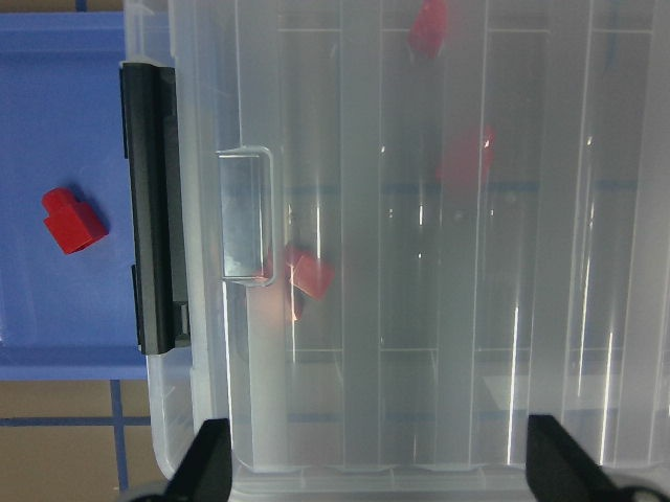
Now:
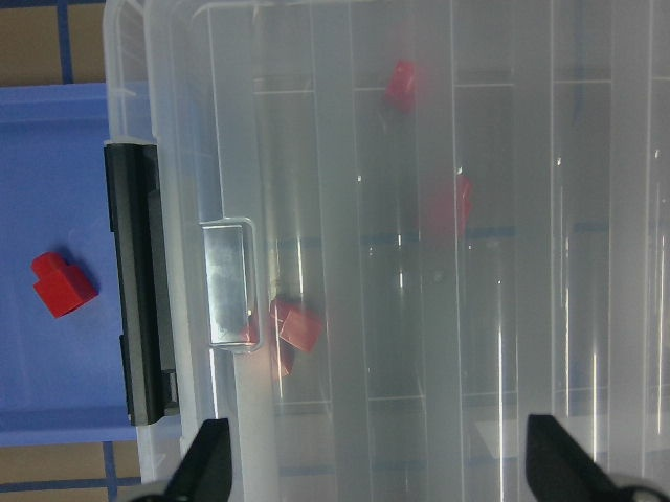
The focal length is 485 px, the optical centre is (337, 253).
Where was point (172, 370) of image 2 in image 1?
[183, 302]
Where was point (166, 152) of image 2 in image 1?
[185, 75]
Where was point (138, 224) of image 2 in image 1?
[153, 151]
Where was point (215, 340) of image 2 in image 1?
[228, 273]
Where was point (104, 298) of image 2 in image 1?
[114, 238]
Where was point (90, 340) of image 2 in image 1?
[100, 279]
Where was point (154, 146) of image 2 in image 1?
[172, 69]
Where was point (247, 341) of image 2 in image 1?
[261, 275]
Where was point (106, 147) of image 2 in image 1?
[122, 69]
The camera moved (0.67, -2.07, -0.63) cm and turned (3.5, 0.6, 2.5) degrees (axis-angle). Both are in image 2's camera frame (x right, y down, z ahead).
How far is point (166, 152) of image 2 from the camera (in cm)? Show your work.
Same point in image 1: (185, 75)
Lens distortion: small
With the camera's turn undone = (185, 75) rotated by (-3.5, -0.6, -2.5) degrees = (176, 114)
Parallax in y = 114 - 152 = -38 px
Pixels from centre = 114 - 253 = -139 px
Depth = (focal length * move down - pixels from centre * move ahead) / parallax = (485 * (-2.07) - (-139) * (-0.63)) / (-38) = (-1003.95 - 87.57) / (-38) = -1091.52 / (-38) = 28.7 cm
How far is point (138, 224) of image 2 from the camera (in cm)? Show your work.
Same point in image 1: (153, 151)
Lens distortion: small
With the camera's turn undone = (153, 151) rotated by (-3.5, -0.6, -2.5) degrees = (146, 189)
Parallax in y = 189 - 224 = -35 px
Pixels from centre = 189 - 253 = -64 px
Depth = (focal length * move down - pixels from centre * move ahead) / parallax = (485 * (-2.07) - (-64) * (-0.63)) / (-35) = (-1003.95 - 40.32) / (-35) = -1044.27 / (-35) = 29.8 cm
